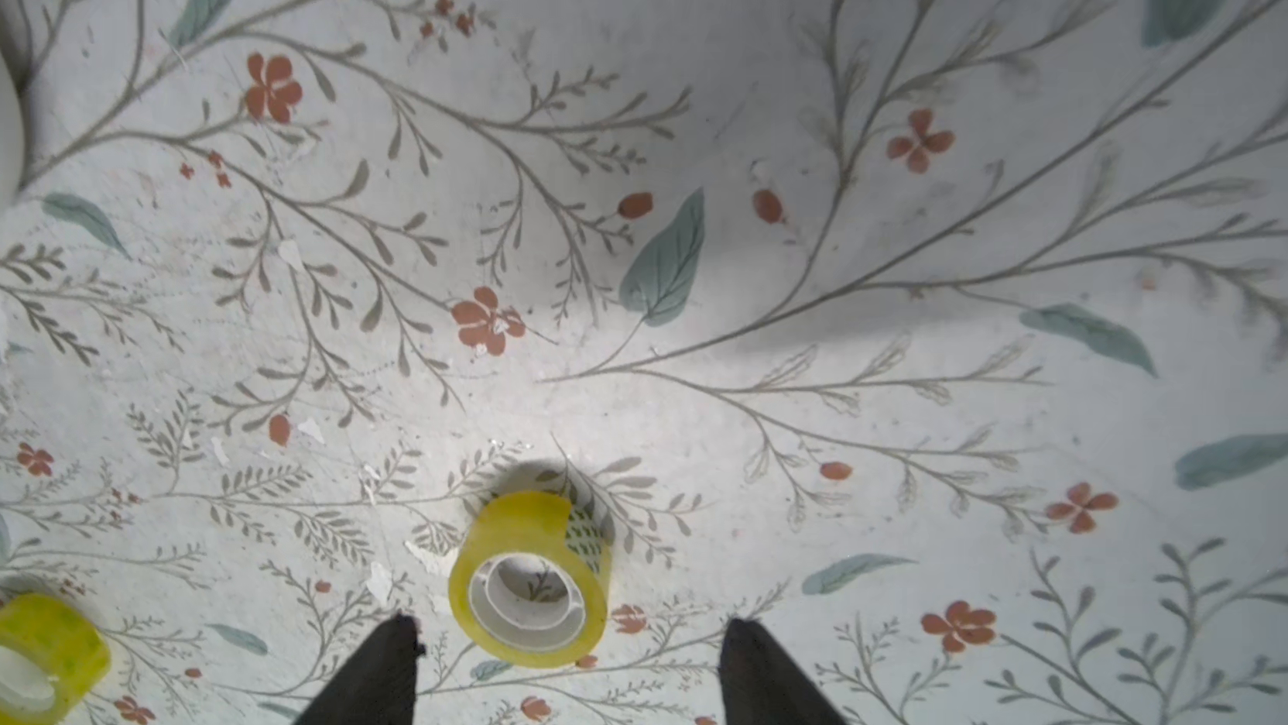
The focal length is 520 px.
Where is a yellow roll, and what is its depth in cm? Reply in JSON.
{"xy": [528, 583], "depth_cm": 17.6}
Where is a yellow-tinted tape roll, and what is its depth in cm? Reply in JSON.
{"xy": [32, 657], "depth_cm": 20.1}
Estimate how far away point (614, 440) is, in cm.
15.3
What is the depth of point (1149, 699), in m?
0.158
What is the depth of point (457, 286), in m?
0.143
